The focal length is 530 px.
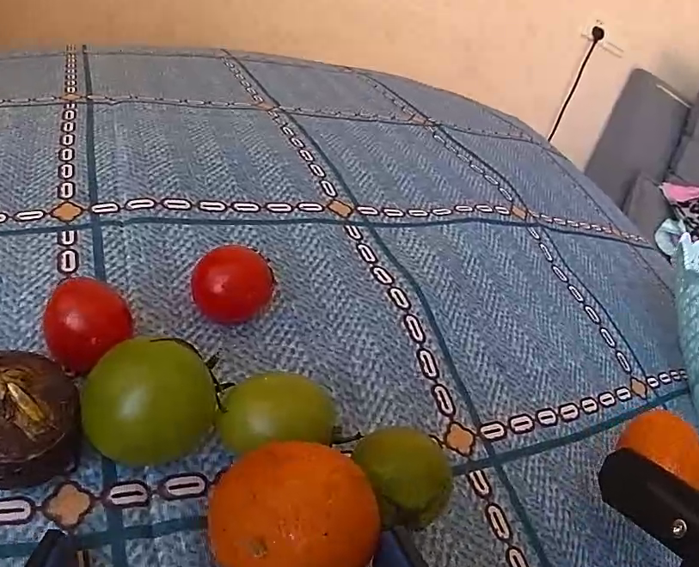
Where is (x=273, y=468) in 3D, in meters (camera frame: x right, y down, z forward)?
(-0.015, 0.038, 0.104)

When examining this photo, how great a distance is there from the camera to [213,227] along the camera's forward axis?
217 millimetres

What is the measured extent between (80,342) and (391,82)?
1.393ft

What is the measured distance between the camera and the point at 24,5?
2.531 feet

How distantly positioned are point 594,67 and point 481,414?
1.45 meters

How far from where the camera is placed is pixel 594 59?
1.27 meters

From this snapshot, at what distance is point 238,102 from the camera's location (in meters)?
0.34

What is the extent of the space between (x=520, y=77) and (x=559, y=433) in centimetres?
127.5

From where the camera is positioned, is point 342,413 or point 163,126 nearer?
point 342,413

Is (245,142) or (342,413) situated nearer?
(342,413)

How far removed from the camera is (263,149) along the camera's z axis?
0.915 ft

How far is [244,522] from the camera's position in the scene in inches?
3.86

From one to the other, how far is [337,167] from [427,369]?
14.0 centimetres

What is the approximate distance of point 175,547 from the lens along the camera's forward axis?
11.1 centimetres

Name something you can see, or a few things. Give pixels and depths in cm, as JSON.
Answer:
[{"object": "dark brown fruit", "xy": [9, 419], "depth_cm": 10.0}]

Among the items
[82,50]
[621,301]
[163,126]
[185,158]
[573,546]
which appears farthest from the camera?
[82,50]

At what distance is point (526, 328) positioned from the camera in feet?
0.77

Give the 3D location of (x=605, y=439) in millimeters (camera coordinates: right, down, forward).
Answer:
(113, 58, 201)
